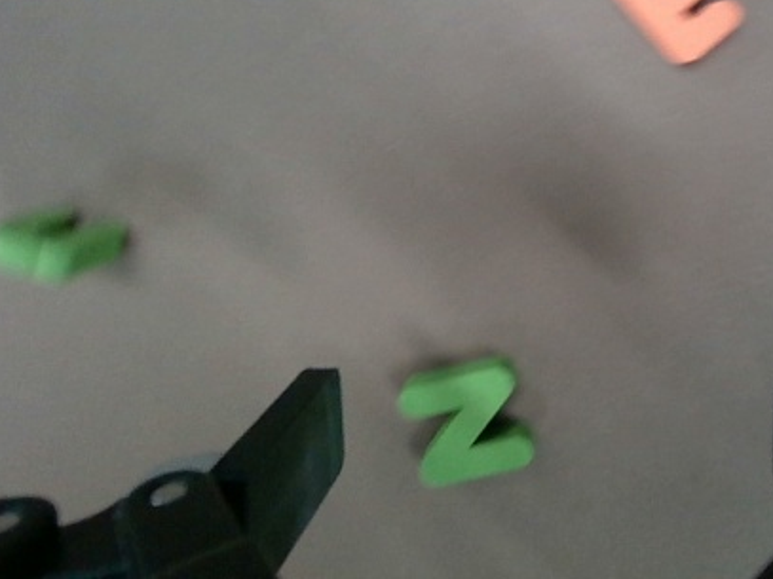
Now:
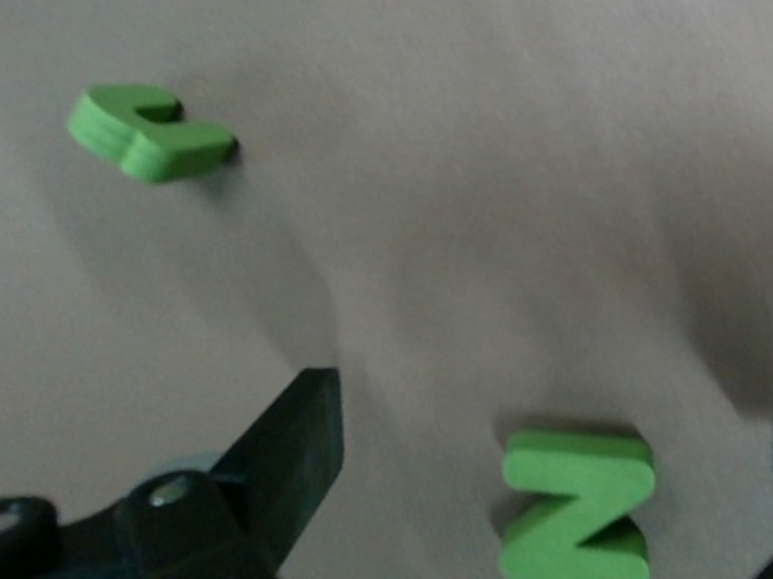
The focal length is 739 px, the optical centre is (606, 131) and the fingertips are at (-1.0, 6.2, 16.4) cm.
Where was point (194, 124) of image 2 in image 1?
[90, 225]
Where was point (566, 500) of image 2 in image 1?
[455, 414]
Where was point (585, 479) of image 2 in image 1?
[463, 393]
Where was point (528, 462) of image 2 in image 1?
[419, 395]
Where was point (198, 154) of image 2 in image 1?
[99, 247]
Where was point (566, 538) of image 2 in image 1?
[463, 442]
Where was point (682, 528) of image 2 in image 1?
[552, 407]
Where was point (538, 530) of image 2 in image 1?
[442, 443]
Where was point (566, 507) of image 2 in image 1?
[456, 419]
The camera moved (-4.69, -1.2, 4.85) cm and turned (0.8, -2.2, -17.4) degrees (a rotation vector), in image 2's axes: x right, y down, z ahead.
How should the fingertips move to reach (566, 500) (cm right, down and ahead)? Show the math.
Match in image 1: (455, 414)
Lens distortion: small
Without the rotation = (455, 414) rotated by (-0.8, 2.2, 17.4) degrees = (405, 369)
Disparity in x = 405 - 566 = -161 px
Pixels from centre = 405 - 606 = -201 px
Depth = (focal length × move right - pixels from centre × move ahead) / disparity = (739 × (-4.69) - (-201) × 4.85) / (-161) = (-3465.91 - (-974.85)) / (-161) = -2491.06 / (-161) = 15.5 cm
Right of the camera = (x - centre x) × depth / focal length = (566 - 606) × 15.5 / 739 = -0.8 cm
Down from the camera = (y - centre y) × depth / focal length = (500 - 131) × 15.5 / 739 = 7.7 cm
From the fingertips = (right, down, depth) - fingertips = (-0.8, 7.7, 15.5) - (-1.0, 6.2, 16.4) = (0.2, 1.5, -0.9) cm
Between the fingers? maybe
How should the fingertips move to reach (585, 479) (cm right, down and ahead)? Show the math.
Match in image 1: (463, 393)
Lens distortion: small
Without the rotation = (463, 393) rotated by (-0.8, 2.2, 17.4) degrees = (418, 352)
Disparity in x = 418 - 585 = -167 px
Pixels from centre = 418 - 606 = -188 px
Depth = (focal length × move right - pixels from centre × move ahead) / disparity = (739 × (-4.69) - (-188) × 4.85) / (-167) = (-3465.91 - (-911.8)) / (-167) = -2554.11 / (-167) = 15.3 cm
Right of the camera = (x - centre x) × depth / focal length = (585 - 606) × 15.3 / 739 = -0.4 cm
Down from the camera = (y - centre y) × depth / focal length = (479 - 131) × 15.3 / 739 = 7.2 cm
From the fingertips = (right, down, depth) - fingertips = (-0.4, 7.2, 15.3) - (-1.0, 6.2, 16.4) = (0.6, 1.0, -1.1) cm
Between the fingers? yes
